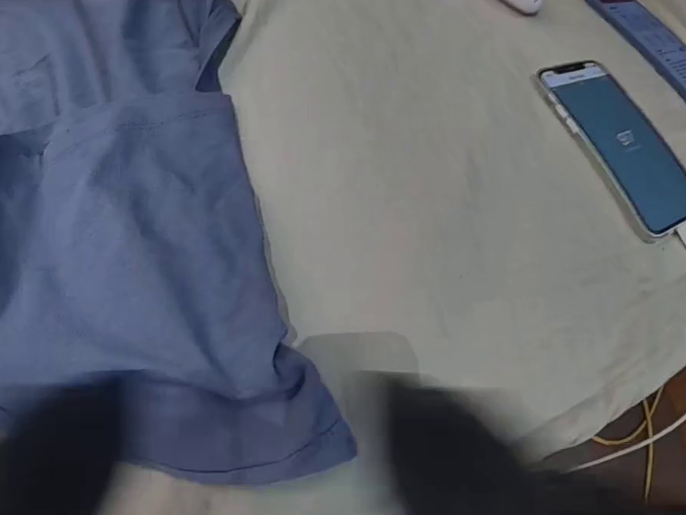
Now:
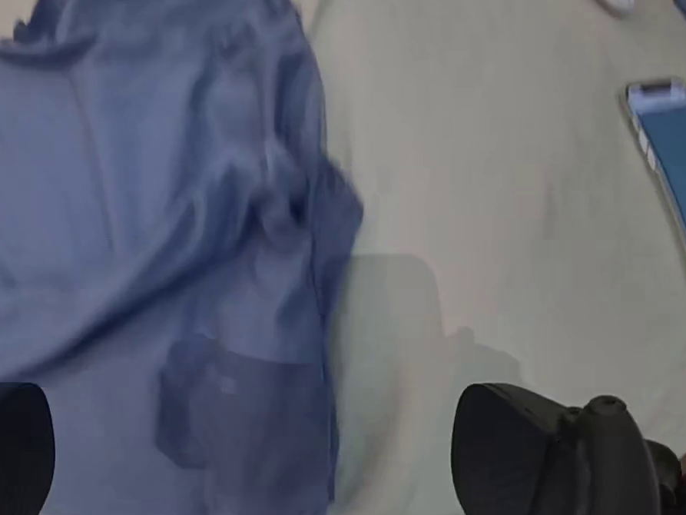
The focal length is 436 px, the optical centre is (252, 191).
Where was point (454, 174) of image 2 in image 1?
[378, 153]
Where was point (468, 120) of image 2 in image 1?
[389, 109]
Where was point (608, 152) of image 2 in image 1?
[526, 125]
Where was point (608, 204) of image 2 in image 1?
[532, 167]
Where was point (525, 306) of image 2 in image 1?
[461, 258]
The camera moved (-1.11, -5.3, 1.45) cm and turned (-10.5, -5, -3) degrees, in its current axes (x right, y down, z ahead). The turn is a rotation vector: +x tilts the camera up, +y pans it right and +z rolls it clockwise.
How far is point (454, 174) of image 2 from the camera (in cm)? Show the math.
Same point in image 1: (378, 153)
Lens distortion: too large to triangulate
Estimated depth ≈ 21.9 cm
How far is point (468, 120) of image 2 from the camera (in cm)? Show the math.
Same point in image 1: (389, 109)
Lens distortion: too large to triangulate
Estimated depth ≈ 23.0 cm
